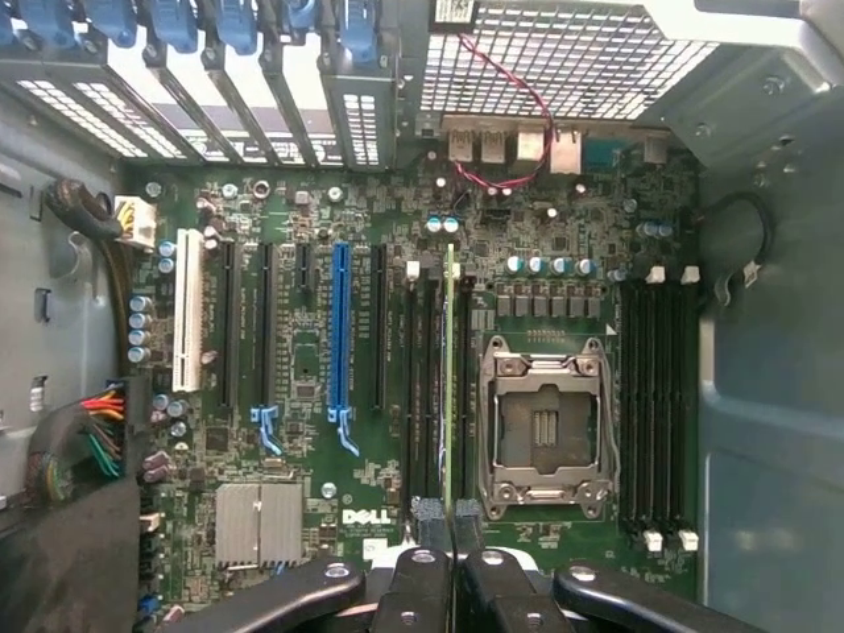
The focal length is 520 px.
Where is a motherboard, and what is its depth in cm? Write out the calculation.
Pixel: (364, 346)
Edge pixels: (153, 383), (693, 368)
Size in pixels = sqrt((693 - 153)**2 + (383 - 368)**2) = 540 px
Physical size ~ 30.4 cm
Depth = focal length * physical size / size in pixels = 520 * 30.4 / 540 = 29.3 cm
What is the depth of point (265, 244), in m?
0.284
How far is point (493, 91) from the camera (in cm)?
23.8
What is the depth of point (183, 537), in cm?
28.1
